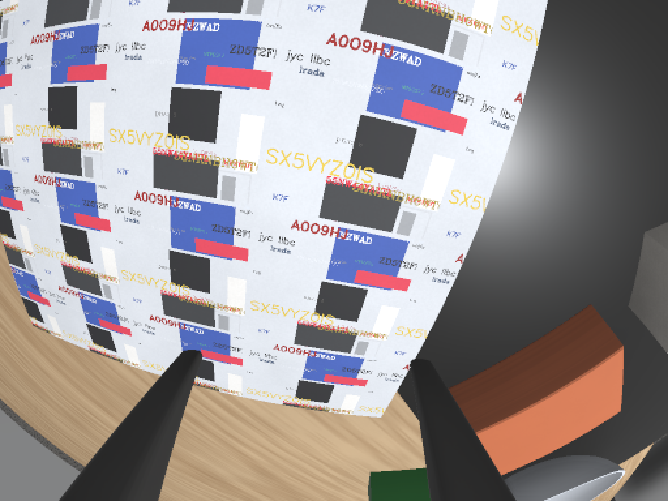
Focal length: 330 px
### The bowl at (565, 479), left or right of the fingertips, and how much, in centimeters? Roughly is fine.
18 to the right

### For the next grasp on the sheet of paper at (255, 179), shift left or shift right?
left

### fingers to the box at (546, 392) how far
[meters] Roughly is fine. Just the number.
0.10

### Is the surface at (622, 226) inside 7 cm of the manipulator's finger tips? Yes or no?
No.

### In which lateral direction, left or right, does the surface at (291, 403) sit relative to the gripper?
left

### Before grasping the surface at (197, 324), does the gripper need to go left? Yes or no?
Yes.

